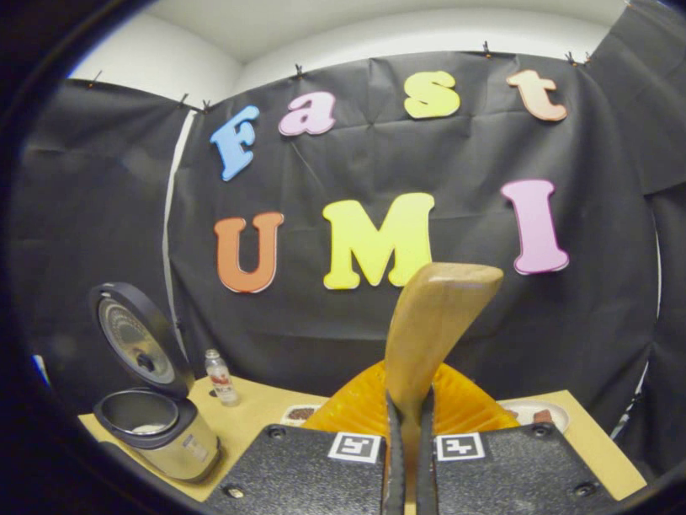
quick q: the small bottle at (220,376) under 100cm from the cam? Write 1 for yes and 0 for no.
1
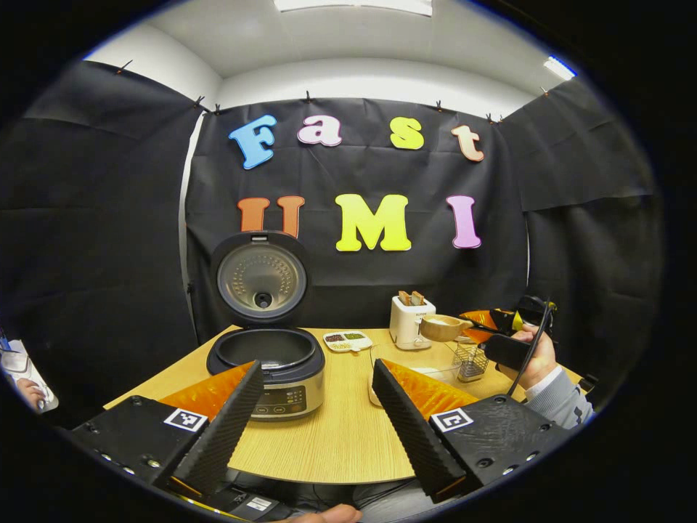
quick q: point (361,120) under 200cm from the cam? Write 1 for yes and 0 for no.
1
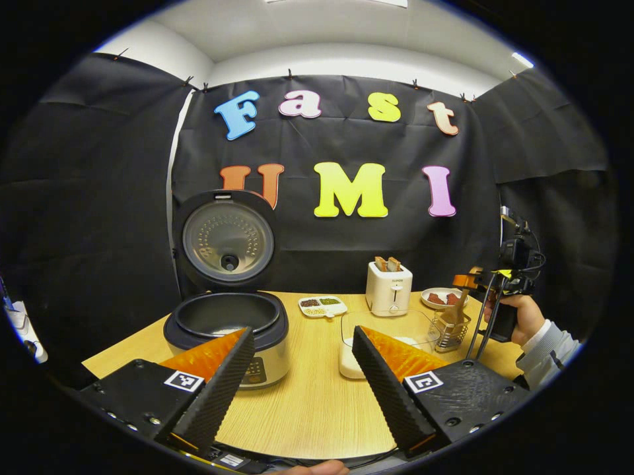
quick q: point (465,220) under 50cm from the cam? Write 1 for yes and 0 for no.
0
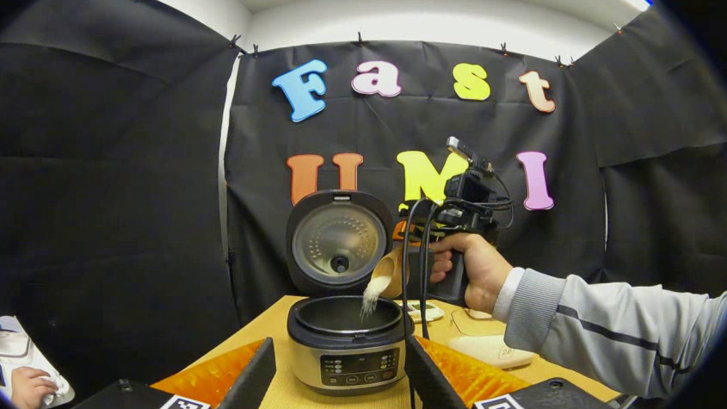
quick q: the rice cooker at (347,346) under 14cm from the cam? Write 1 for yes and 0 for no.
0
